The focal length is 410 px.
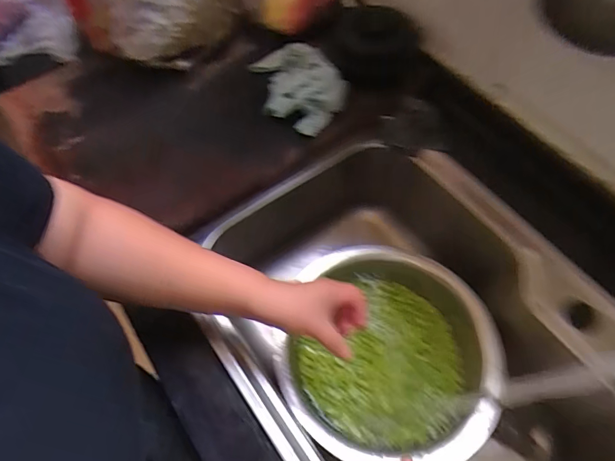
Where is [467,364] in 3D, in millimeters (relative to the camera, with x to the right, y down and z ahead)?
(236, 198, 606)

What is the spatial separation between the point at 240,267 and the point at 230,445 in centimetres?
19.1

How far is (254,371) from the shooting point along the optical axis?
47.6cm

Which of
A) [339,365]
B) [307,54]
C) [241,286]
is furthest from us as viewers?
[307,54]

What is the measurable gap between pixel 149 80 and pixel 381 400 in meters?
0.615

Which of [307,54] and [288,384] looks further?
[307,54]

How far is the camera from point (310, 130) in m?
0.595

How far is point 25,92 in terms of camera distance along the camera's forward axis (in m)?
0.677

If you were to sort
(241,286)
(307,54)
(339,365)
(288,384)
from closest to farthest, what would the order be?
(241,286) → (288,384) → (339,365) → (307,54)

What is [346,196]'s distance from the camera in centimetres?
74.4

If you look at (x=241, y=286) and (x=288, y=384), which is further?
(x=288, y=384)

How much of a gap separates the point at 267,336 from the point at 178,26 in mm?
520

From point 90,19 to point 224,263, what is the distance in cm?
51.5

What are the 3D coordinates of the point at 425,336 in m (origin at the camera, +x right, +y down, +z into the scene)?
(0.178, 0.160, 0.623)

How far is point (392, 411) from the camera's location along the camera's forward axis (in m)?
0.569

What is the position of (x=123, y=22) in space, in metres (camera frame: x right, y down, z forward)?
(-0.292, -0.330, 0.656)

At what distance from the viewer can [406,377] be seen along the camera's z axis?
23.17 inches

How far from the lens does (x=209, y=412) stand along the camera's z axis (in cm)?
45.2

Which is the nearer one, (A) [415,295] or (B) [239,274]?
(B) [239,274]

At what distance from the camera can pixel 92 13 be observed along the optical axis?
657 mm

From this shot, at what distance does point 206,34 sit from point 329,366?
572 millimetres

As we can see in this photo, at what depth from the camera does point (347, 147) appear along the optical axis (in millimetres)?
640

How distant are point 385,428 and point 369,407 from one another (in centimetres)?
3.2
